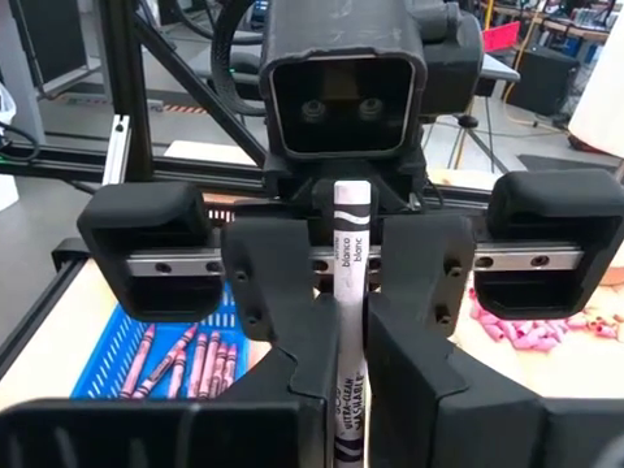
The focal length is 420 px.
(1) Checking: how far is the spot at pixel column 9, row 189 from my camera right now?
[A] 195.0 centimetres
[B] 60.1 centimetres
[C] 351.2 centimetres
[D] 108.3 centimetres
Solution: A
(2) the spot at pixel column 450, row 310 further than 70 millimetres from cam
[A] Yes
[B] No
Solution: A
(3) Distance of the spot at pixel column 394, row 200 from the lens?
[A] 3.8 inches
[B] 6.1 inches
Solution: B
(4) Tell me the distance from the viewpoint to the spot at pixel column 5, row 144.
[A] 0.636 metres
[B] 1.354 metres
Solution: A
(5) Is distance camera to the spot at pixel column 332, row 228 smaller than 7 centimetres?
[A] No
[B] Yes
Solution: A
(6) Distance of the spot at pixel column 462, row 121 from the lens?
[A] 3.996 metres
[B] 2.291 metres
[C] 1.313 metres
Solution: C
